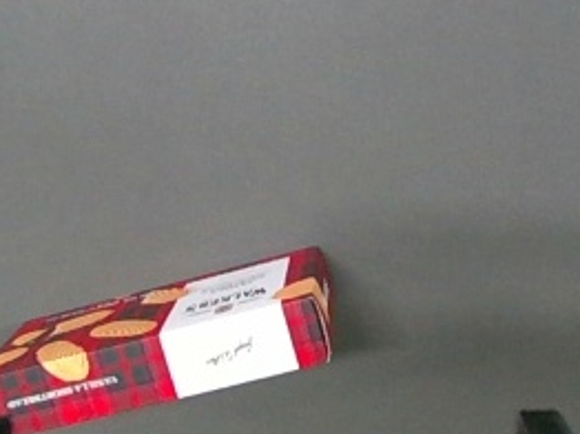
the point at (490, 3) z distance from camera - 20.4 inches.
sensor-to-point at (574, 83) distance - 20.8 inches.
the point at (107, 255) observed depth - 22.6 inches.
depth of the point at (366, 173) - 21.7 inches.
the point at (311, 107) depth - 21.3 inches.
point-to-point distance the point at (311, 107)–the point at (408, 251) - 4.5 inches.
